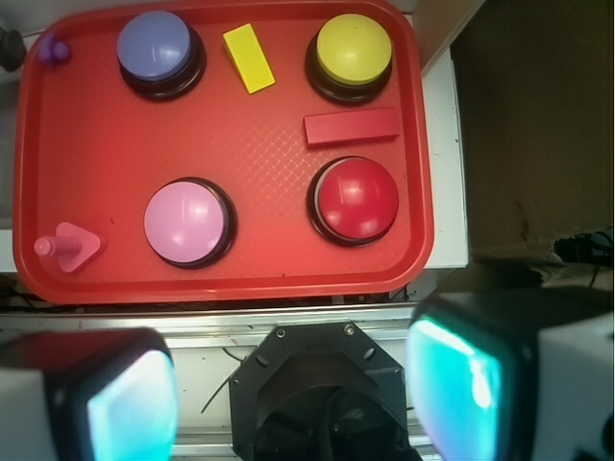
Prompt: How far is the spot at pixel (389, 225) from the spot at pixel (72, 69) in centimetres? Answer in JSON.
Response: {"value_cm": 36.2}

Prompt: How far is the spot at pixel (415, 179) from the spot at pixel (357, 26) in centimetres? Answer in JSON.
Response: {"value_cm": 15.4}

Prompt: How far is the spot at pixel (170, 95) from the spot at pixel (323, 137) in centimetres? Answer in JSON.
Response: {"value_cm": 15.6}

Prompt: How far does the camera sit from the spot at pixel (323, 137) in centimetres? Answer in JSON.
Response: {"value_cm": 30.3}

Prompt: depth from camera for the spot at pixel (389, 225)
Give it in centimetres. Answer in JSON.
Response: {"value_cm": 28.6}

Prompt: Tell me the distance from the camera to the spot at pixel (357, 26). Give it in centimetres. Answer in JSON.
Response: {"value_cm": 28.8}

